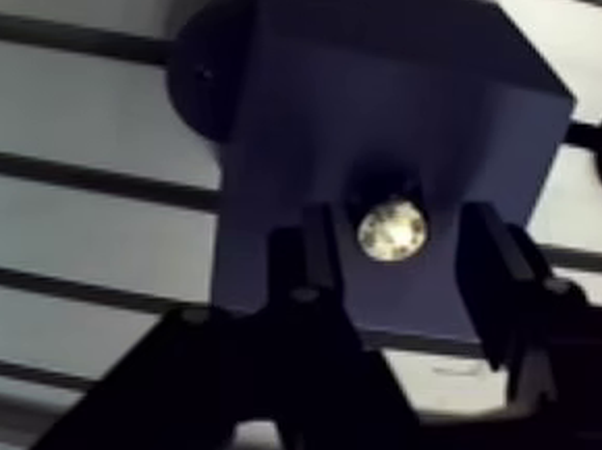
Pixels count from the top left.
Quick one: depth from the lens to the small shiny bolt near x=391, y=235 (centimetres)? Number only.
18
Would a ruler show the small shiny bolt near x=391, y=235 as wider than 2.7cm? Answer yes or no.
No
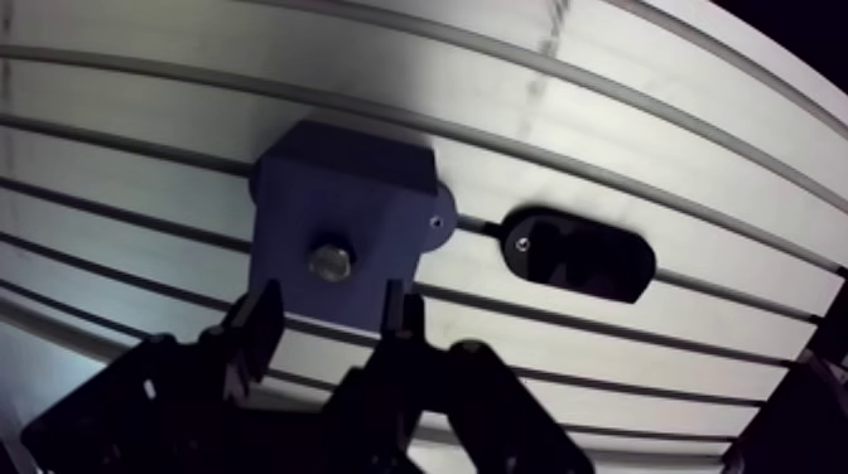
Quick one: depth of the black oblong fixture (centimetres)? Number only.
27
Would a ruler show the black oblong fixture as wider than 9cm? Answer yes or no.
No
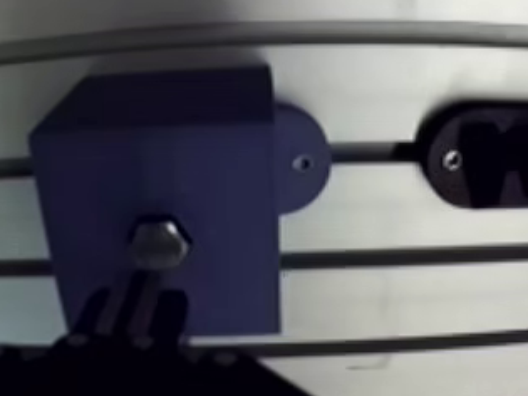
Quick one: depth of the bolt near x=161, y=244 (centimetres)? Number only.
19
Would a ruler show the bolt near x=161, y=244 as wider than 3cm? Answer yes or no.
No
